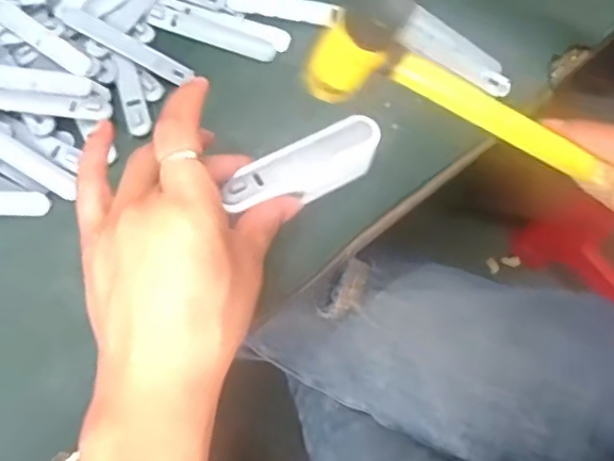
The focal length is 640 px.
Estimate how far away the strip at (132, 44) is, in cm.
42.7
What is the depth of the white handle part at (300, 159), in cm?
36.9
